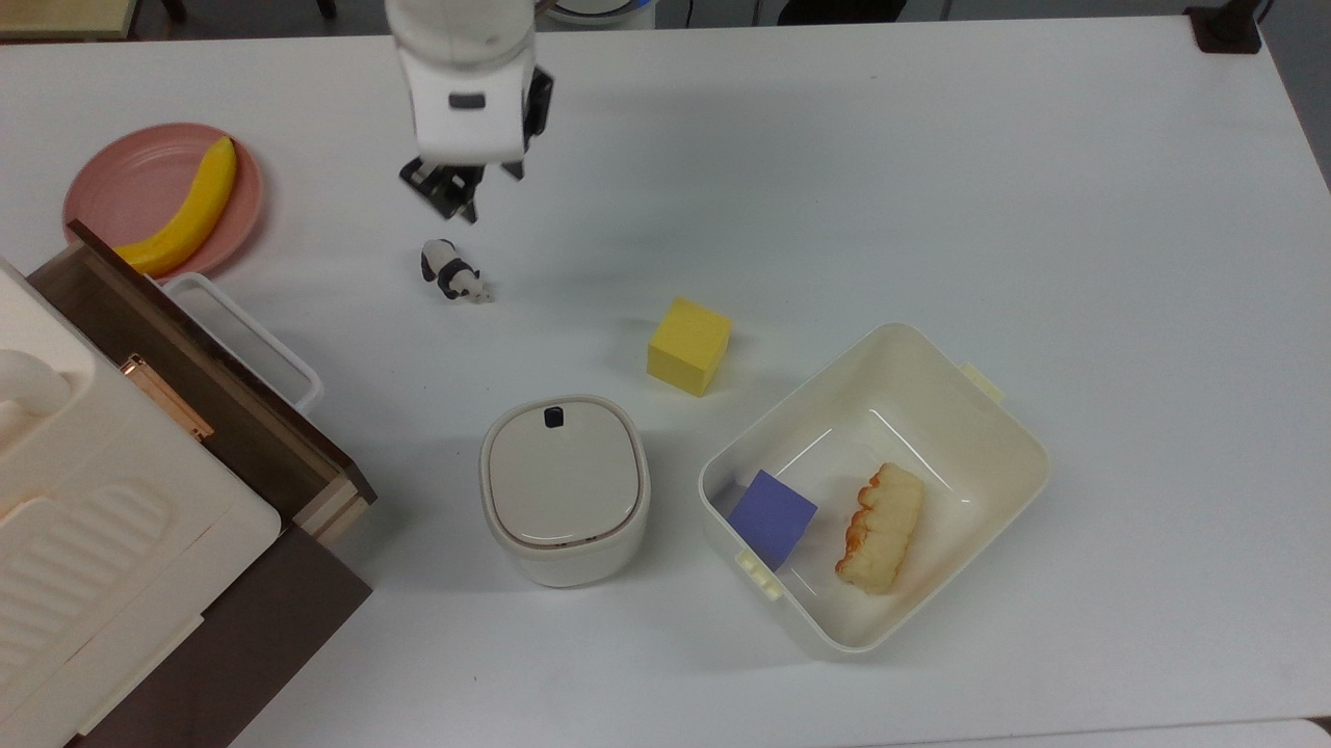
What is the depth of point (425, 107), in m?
0.549
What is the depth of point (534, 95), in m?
0.700
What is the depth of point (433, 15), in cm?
50.8
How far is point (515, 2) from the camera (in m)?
0.527
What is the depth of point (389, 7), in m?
0.536
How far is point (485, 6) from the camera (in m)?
0.505
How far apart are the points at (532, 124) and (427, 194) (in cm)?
11.6
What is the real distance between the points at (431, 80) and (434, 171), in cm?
11.9
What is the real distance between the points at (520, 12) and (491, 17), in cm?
2.5
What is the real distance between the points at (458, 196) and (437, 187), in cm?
4.8
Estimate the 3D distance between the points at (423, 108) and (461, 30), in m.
0.053
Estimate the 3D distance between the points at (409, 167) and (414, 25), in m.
0.146
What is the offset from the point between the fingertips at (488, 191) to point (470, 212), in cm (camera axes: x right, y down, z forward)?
-0.9, 2.2, -2.7
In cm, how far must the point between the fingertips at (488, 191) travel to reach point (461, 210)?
4.2
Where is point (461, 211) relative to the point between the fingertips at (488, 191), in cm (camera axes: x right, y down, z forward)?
-1.5, 2.2, -3.3
